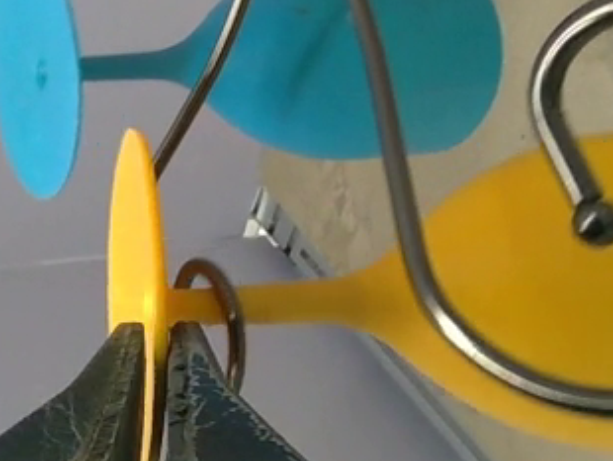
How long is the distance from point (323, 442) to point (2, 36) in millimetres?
431

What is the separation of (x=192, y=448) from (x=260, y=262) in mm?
653

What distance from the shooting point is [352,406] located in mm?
625

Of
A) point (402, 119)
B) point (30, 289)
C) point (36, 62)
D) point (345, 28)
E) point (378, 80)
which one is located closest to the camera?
point (378, 80)

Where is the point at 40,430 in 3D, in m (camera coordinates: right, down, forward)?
(-0.032, 0.024, 0.089)

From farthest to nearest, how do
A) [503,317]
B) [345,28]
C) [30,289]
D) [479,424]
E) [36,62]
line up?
[30,289]
[479,424]
[345,28]
[36,62]
[503,317]

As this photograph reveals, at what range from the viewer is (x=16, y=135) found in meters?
0.236

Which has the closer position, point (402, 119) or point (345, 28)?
point (345, 28)

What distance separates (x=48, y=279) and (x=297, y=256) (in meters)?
0.227

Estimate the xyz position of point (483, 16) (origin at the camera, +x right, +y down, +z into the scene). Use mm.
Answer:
(64, -78, 289)

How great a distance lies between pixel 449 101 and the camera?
29.2cm

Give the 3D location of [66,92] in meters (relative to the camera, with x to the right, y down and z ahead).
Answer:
(-0.068, -0.039, 0.210)

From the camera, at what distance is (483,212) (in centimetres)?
17.2

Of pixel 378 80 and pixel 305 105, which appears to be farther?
pixel 305 105

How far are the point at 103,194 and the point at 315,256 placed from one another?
195 mm

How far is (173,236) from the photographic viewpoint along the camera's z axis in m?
0.714

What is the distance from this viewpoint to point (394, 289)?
188mm

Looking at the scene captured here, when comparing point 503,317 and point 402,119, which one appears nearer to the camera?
point 503,317

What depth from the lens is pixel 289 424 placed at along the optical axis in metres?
0.588

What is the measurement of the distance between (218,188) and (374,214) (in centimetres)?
17.1

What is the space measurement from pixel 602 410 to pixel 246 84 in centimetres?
17.8

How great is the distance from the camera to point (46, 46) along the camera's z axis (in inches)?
8.39

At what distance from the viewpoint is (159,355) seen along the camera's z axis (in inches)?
4.96
